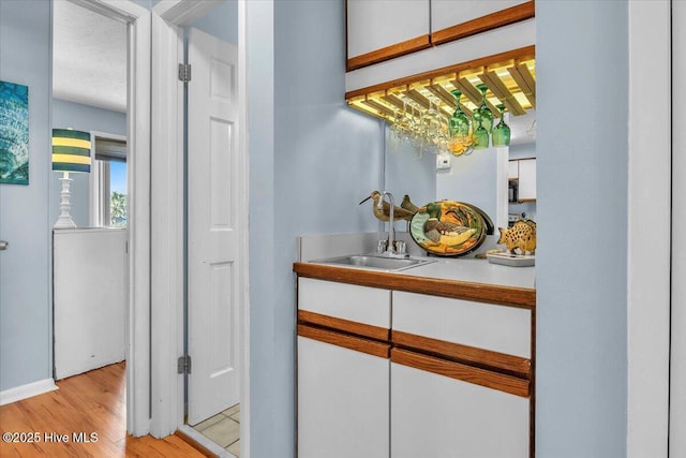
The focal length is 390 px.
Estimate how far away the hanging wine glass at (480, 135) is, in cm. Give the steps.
Endpoints: (479, 120), (482, 149)
Physical size ≈ 12.3 cm
Size in the image = sqrt((482 - 479)^2 + (149 - 120)^2) = 29 px
Distance from the camera = focal length * physical size / size in the image = 390 * 12.3 / 29 = 165.4 cm
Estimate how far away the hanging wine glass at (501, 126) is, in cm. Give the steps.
Endpoints: (501, 104), (501, 146)
Physical size ≈ 17.5 cm
Size in the image = 146 - 104 = 42 px
Distance from the camera = focal length * physical size / size in the image = 390 * 17.5 / 42 = 162.5 cm
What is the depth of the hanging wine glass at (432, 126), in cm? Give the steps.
Endpoints: (432, 100), (432, 147)
Physical size ≈ 21.9 cm
Size in the image = 147 - 100 = 47 px
Distance from the camera = focal length * physical size / size in the image = 390 * 21.9 / 47 = 181.7 cm
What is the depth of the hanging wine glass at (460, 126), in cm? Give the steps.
Endpoints: (456, 88), (458, 155)
Physical size ≈ 29.8 cm
Size in the image = sqrt((458 - 456)^2 + (155 - 88)^2) = 67 px
Distance from the camera = focal length * physical size / size in the image = 390 * 29.8 / 67 = 173.5 cm
